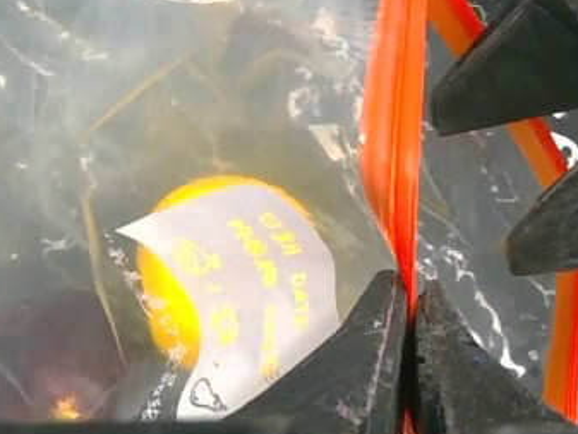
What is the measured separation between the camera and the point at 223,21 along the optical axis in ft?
0.865

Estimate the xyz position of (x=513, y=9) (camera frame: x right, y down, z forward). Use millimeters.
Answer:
(65, -60, 205)

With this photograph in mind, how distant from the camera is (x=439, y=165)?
0.440m

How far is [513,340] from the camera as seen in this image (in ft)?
1.437

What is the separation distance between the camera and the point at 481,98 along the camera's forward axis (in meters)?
0.219

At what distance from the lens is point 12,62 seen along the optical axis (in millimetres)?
369

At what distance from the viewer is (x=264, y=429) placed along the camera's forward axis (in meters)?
0.036

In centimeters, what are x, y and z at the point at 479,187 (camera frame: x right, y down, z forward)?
(11.8, -1.8, 44.8)

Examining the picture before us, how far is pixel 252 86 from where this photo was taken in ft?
0.837

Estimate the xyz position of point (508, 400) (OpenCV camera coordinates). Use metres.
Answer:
(0.024, 0.020, 0.080)

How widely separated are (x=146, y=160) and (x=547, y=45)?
0.136 m

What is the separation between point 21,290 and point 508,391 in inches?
12.08

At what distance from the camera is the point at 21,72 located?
1.210ft

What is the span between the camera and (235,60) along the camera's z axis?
0.849 ft
